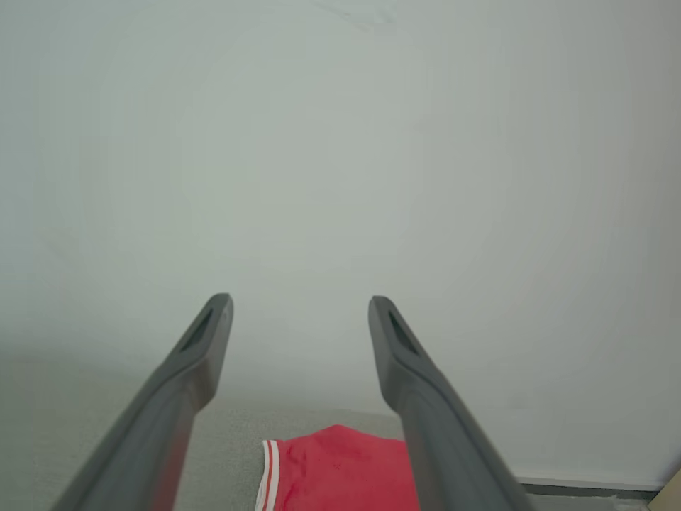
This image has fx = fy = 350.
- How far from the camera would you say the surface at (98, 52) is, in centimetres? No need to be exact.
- It's about 39cm away.
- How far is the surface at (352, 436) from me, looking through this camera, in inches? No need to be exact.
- The depth is 14in.
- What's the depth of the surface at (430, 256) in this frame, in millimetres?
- It's roughly 595mm from the lens.
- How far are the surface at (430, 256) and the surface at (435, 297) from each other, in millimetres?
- My estimate is 82mm.
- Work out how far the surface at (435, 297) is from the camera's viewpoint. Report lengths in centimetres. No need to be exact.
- Approximately 63cm.
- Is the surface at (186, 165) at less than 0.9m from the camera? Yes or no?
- Yes.
